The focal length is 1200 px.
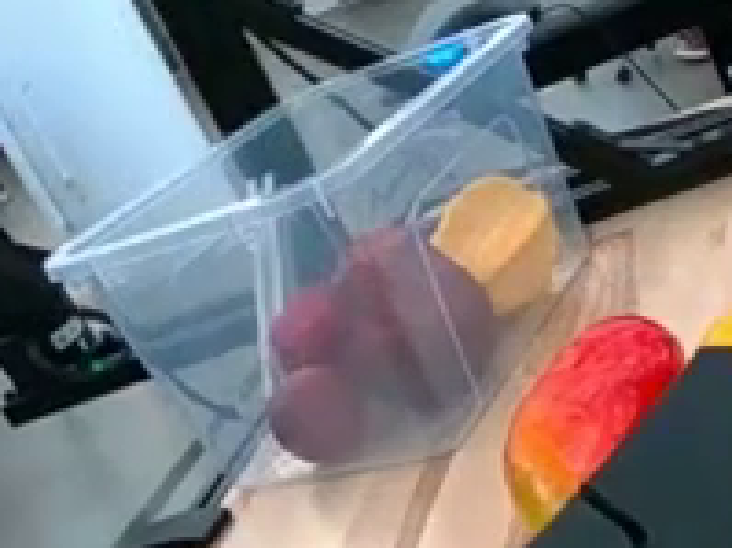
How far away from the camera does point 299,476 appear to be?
625mm

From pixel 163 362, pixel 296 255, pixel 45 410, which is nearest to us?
pixel 296 255

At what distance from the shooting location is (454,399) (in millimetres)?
577

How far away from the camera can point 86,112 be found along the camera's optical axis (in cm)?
446.7

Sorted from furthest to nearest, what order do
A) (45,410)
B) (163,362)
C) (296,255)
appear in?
(45,410)
(163,362)
(296,255)

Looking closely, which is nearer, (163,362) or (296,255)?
(296,255)

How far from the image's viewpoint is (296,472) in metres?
0.62

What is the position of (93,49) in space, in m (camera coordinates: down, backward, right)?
(-0.798, -4.456, -0.925)

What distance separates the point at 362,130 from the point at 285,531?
265 mm

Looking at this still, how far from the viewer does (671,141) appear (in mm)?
785

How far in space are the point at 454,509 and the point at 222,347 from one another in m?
0.14

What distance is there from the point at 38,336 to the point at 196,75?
279mm

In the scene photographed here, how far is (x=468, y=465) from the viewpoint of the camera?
557mm

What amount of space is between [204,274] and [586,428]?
0.20 metres

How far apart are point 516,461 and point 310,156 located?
0.35 metres

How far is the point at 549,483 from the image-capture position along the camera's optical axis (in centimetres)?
42.2

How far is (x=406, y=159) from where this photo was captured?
0.56 m

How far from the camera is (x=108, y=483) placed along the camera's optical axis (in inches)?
123.19

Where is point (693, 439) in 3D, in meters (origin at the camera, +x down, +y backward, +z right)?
(0.012, -0.081, 0.023)

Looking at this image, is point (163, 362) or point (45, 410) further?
point (45, 410)

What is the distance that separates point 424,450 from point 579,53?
2.226 ft

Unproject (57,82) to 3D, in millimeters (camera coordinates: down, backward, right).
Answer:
(-671, -4418, -1033)
